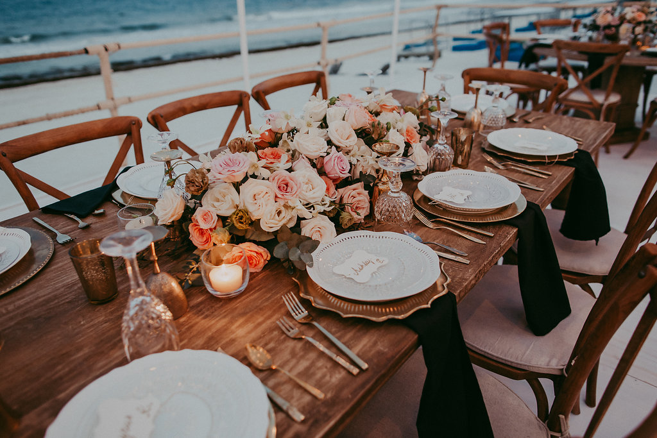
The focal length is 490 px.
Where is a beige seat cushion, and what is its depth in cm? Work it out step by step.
Pixel: (512, 328)
Edges: (459, 304), (573, 344)
Size in the image = √((573 - 459)² + (344 - 304)²) = 121 px
Physical size ≈ 32.9 cm
Distance from the camera = focal length × physical size / size in the image = 490 × 32.9 / 121 = 133.2 cm
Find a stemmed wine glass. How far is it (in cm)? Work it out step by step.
Pixel: (140, 301)
Edges: (124, 231), (154, 351)
Size in the image = √((154 - 124)² + (351 - 231)²) = 124 px
Physical size ≈ 20.8 cm
Distance from the camera = focal length × physical size / size in the image = 490 × 20.8 / 124 = 82.2 cm
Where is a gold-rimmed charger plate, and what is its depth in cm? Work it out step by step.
Pixel: (371, 307)
Edges: (299, 293), (446, 293)
Size in the image = 446 - 299 = 147 px
Physical size ≈ 29.2 cm
Distance from the camera = focal length × physical size / size in the image = 490 × 29.2 / 147 = 97.3 cm
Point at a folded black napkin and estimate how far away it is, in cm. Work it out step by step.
Pixel: (539, 272)
Edges: (528, 202), (549, 331)
Size in the image = √((549 - 528)² + (331 - 202)²) = 131 px
Physical size ≈ 34.6 cm
Distance from the camera = focal length × physical size / size in the image = 490 × 34.6 / 131 = 129.4 cm
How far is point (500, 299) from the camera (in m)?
1.432
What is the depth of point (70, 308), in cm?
98.6
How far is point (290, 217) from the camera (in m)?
1.075
